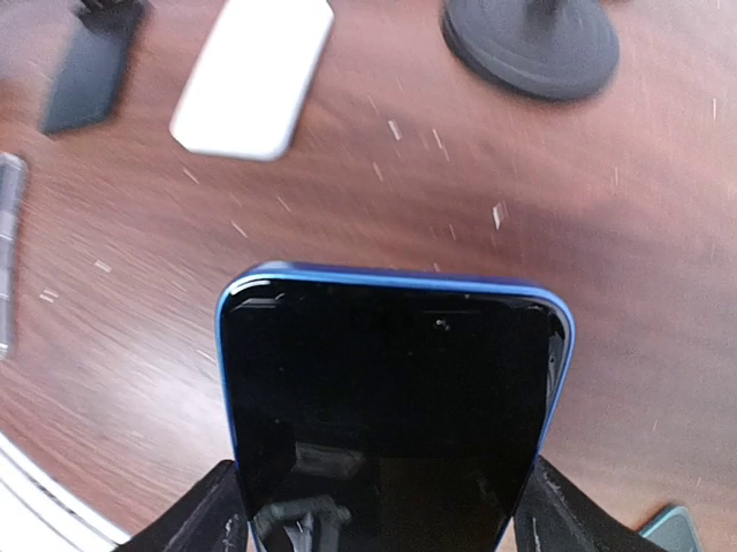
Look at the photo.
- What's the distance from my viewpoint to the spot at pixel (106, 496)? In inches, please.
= 6.9
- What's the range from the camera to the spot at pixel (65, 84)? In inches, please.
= 8.1
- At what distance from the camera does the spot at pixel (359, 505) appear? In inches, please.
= 3.4
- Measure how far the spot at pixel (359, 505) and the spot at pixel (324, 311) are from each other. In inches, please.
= 2.0
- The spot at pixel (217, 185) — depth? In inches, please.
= 7.6
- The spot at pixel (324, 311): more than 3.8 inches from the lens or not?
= no
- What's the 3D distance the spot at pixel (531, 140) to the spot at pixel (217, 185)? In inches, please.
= 6.6
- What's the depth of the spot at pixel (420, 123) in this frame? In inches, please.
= 7.5
